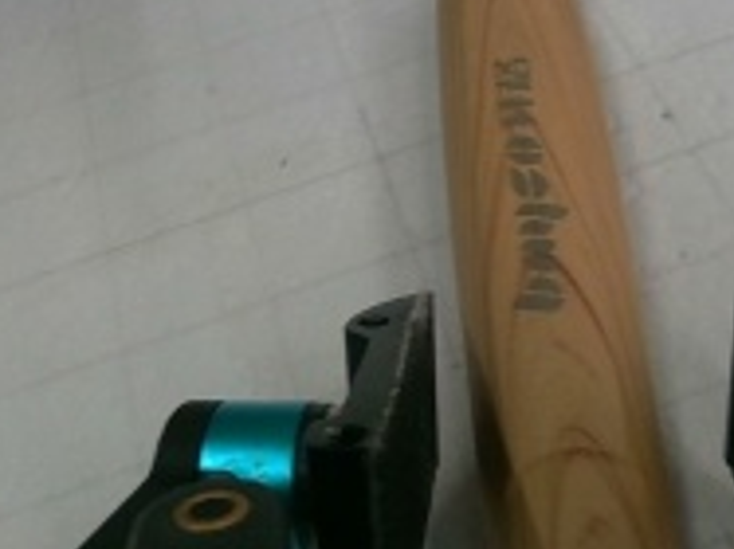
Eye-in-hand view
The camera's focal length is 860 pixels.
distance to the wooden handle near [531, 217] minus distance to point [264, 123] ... -0.051 m
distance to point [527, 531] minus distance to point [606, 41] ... -0.059 m
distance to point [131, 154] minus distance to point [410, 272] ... 0.028 m
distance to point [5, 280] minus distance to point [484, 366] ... 0.049 m
